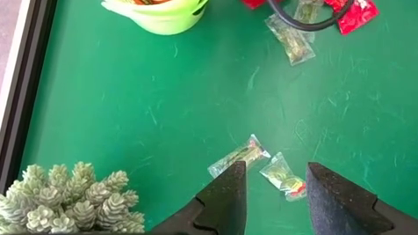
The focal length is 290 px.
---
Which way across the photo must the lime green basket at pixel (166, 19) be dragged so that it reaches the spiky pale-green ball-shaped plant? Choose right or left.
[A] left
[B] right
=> [A] left
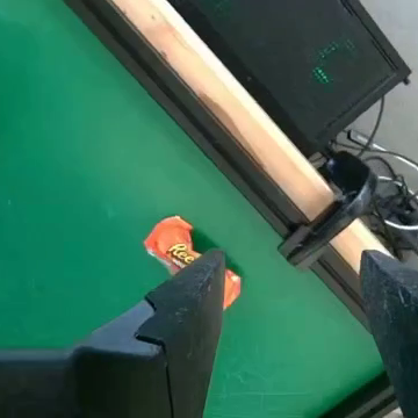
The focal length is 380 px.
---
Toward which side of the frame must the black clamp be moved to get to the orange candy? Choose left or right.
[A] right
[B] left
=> [B] left
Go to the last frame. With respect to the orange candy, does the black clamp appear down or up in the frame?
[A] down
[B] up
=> [B] up
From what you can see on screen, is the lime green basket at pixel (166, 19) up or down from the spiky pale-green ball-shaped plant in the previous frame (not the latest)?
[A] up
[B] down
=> [A] up
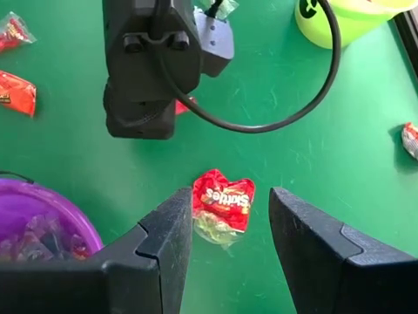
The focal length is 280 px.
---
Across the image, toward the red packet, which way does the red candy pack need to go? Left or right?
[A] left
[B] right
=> [A] left
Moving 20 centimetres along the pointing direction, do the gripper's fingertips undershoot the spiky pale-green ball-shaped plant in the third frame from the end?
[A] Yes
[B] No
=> [B] No
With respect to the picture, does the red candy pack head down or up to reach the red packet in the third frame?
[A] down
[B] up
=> [B] up
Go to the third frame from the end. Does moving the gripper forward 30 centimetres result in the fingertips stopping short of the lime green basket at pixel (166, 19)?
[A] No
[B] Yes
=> [A] No
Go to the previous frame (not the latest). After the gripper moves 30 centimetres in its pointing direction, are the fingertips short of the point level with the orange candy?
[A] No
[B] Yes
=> [A] No
